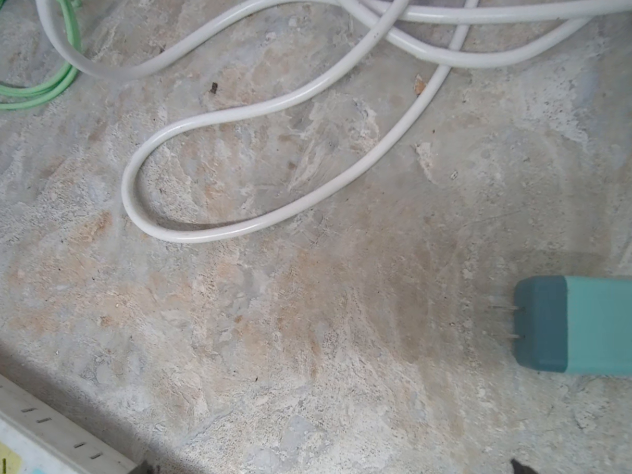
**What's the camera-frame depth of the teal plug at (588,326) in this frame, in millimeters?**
From the lens, the teal plug at (588,326) is about 147 mm away.

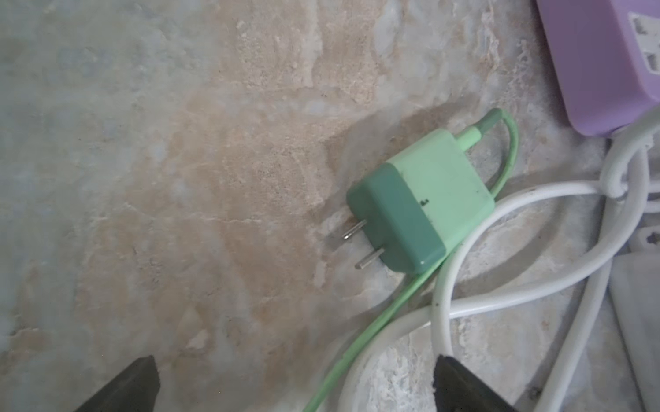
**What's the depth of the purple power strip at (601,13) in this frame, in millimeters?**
From the lens, the purple power strip at (601,13) is about 175 mm away.

